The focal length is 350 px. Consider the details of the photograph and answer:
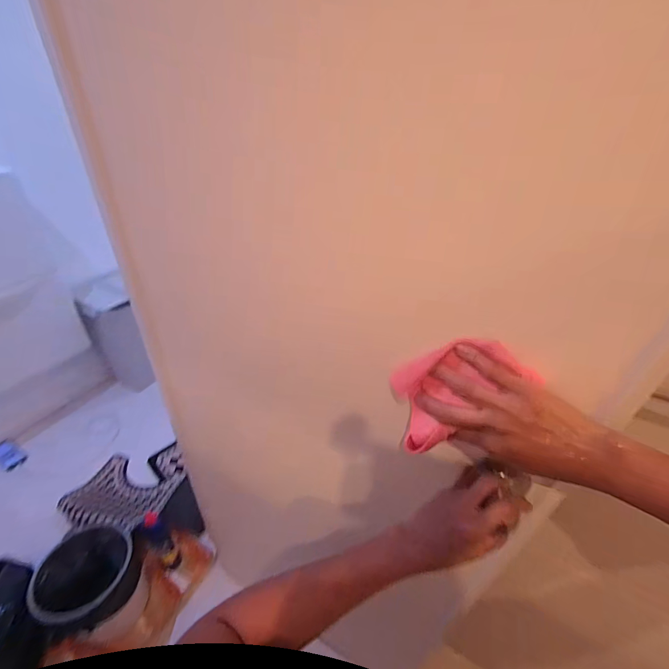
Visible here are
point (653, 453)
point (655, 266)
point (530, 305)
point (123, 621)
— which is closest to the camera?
point (653, 453)

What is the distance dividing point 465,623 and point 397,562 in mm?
856

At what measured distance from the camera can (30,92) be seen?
1336mm

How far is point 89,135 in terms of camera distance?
424mm

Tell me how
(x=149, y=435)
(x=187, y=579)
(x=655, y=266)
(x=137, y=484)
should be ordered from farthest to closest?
(x=149, y=435) > (x=137, y=484) > (x=187, y=579) > (x=655, y=266)

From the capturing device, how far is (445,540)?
35.3 centimetres

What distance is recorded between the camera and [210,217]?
606mm

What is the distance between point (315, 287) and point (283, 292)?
2.77 inches

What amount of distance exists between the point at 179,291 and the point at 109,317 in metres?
1.395

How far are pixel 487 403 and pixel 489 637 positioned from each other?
96.8 cm

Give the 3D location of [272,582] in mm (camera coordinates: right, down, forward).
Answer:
(-66, 262, 369)

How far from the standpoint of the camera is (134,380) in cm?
182.1

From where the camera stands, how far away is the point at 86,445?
1.766 metres

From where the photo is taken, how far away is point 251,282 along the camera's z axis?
0.714m

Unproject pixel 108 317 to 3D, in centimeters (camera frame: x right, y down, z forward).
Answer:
(-111.5, -8.6, 172.9)

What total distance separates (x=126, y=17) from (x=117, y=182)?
18.2cm

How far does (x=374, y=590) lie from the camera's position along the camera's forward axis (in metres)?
0.369

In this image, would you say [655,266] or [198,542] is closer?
[655,266]

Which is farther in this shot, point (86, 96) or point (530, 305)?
point (530, 305)

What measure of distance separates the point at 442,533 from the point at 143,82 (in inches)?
25.39

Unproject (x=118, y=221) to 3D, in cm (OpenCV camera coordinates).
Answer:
(-30.0, -15.6, 48.5)

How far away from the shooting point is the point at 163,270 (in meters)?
0.579
